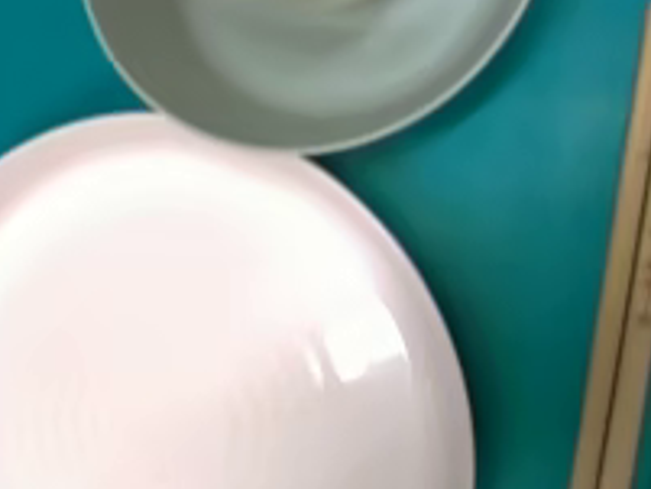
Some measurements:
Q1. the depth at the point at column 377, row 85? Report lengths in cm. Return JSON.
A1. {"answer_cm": 28.9}

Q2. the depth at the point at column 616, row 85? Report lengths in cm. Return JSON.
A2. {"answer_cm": 28.6}

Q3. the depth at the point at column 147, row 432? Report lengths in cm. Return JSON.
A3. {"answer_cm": 31.9}

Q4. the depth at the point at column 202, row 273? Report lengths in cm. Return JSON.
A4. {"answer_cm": 30.9}

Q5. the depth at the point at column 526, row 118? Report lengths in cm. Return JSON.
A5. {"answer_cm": 29.2}

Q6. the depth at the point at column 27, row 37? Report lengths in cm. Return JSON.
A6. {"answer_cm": 33.1}

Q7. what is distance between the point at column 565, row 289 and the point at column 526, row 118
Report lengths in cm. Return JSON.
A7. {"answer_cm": 4.6}

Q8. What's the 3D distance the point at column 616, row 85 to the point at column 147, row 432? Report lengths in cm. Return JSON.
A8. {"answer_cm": 16.3}

